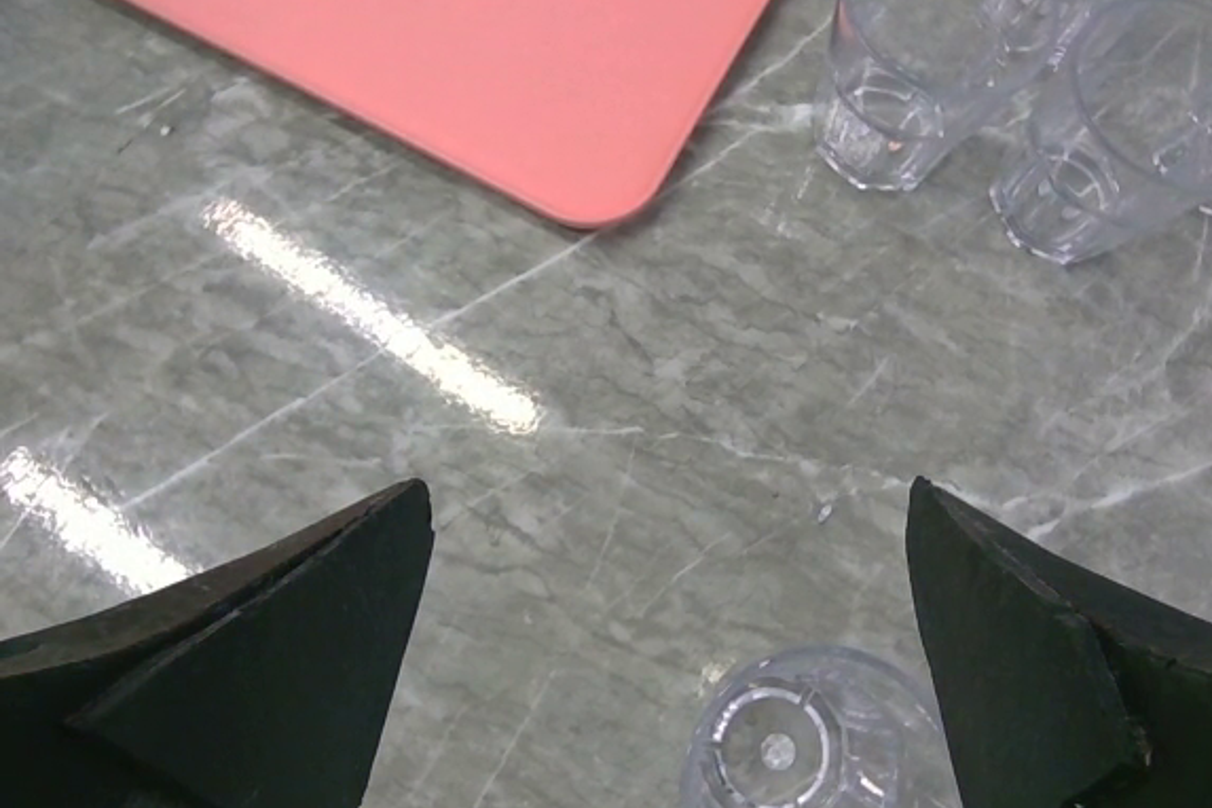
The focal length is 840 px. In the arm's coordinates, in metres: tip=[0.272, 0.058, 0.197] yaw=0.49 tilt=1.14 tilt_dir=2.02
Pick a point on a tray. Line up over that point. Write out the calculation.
Tray: pixel (546, 43)
Where the gripper would land: (643, 571)
Error right in the picture ~ -0.051 m
Error up in the picture ~ 0.239 m
Picture right, in the arm's axes = (cos(yaw), sin(yaw)) = (cos(0.49), sin(0.49)) = (0.882, 0.471)
Picture up, in the arm's axes = (-sin(yaw), cos(yaw)) = (-0.471, 0.882)
Move = error right * picture right + error up * picture up = -0.051 * (0.882, 0.471) + 0.239 * (-0.471, 0.882) = (-0.158, 0.187) m
Goal = tip + move = (0.272, 0.058) + (-0.158, 0.187) = (0.114, 0.245) m
Distance to move = sqrt((-0.158)**2 + 0.187**2) = 0.245 m
Lined up already (within 0.02 m)? 0.245 >= 0.02, so no
